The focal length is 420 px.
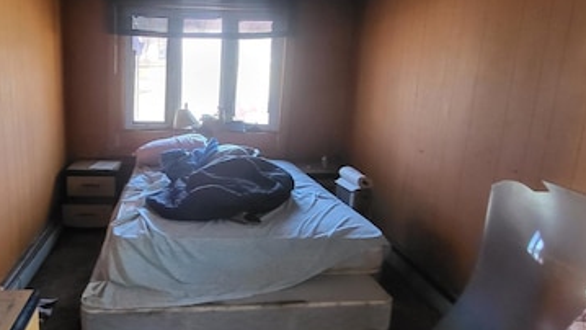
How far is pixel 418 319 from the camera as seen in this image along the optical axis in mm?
2743

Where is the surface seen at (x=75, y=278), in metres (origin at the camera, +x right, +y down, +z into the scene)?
(-1.47, 0.77, 2.64)

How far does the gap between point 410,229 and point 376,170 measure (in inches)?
25.5

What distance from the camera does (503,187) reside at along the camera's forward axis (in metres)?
2.41

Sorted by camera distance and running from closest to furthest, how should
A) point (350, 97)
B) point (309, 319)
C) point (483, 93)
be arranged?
point (309, 319) < point (483, 93) < point (350, 97)

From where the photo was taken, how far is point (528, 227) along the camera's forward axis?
7.37 ft

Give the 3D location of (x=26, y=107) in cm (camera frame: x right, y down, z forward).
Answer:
(-181, -39, 255)

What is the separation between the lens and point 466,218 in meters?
2.73

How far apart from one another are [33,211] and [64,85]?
1291 mm

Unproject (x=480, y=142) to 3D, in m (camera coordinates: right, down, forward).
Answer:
(0.99, -0.13, 2.62)

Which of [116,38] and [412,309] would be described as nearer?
[412,309]

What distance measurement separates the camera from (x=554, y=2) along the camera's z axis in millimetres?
2139

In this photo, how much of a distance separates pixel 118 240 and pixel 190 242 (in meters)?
0.35

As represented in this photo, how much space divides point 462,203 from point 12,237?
107 inches

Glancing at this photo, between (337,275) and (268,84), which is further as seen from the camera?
(268,84)

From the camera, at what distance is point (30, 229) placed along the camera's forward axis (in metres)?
2.65

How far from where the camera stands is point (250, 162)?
2.75 m

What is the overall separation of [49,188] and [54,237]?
39cm

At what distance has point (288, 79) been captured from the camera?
402 centimetres

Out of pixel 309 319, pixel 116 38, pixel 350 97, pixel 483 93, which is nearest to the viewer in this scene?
pixel 309 319

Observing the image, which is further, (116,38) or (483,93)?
(116,38)

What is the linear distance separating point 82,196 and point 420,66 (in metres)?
2.80

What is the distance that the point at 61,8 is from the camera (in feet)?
10.8
